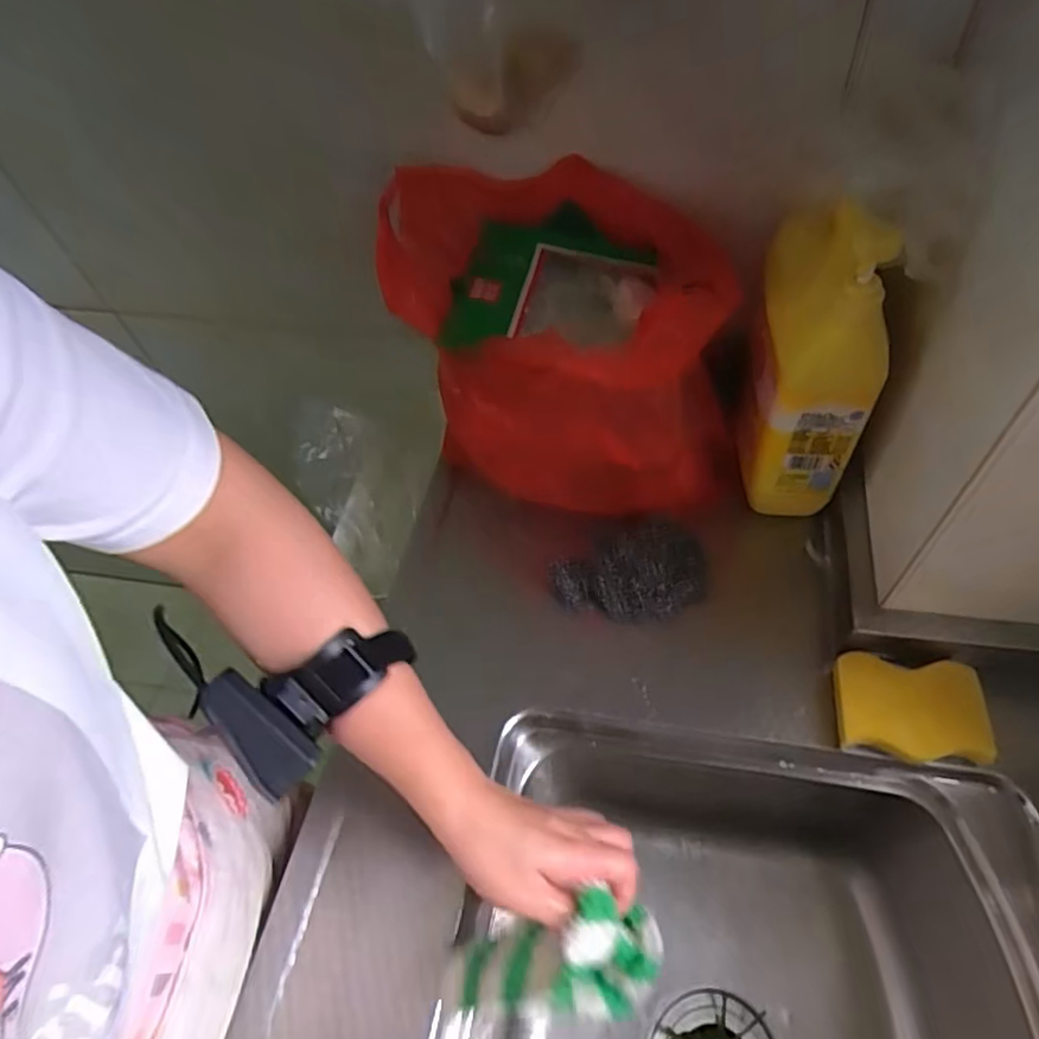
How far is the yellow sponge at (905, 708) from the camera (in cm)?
50.7
